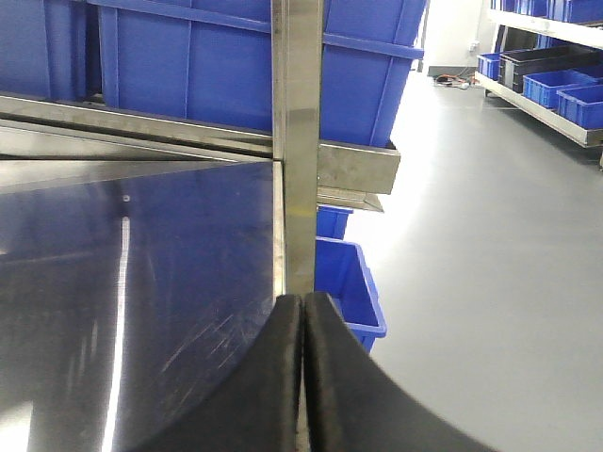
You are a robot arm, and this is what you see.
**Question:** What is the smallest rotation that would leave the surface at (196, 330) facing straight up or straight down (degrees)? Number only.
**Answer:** 0

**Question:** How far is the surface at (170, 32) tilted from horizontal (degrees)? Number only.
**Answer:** 84

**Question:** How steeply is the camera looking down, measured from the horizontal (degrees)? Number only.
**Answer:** 27

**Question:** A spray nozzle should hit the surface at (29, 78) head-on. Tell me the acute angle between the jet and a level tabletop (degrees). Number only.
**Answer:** 2

